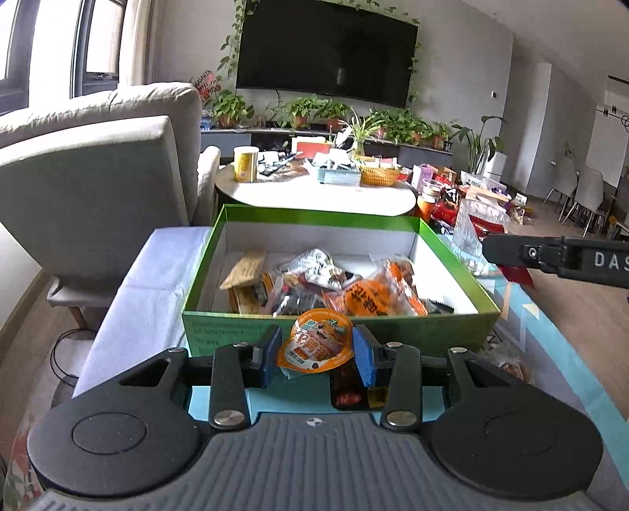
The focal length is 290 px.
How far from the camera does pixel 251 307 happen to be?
0.253m

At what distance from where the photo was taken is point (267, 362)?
0.103 meters

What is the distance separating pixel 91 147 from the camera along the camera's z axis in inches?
15.08

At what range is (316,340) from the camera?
0.139 m

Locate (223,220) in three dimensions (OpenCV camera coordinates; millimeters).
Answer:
(-113, -54, 353)

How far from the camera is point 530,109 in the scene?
9.547 ft

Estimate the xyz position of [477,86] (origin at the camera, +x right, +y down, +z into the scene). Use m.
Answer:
(1.827, -1.989, 2.489)

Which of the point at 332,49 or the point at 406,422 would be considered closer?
the point at 406,422

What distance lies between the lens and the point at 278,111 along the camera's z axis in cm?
229.4

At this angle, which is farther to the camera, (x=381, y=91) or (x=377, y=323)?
(x=381, y=91)

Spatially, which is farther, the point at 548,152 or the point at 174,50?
the point at 548,152

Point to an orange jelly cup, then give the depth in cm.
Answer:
(319, 345), 13.8 cm

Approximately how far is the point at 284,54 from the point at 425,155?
1625mm

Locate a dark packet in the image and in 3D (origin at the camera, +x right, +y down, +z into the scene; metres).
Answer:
(348, 387), at (0.029, 0.106, 0.235)

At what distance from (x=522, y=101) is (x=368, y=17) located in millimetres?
2557

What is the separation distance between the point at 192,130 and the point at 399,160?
2.395m

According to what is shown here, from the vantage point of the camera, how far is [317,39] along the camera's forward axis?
1.994 meters

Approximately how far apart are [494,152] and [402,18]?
167.5 centimetres

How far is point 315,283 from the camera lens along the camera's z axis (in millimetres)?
326
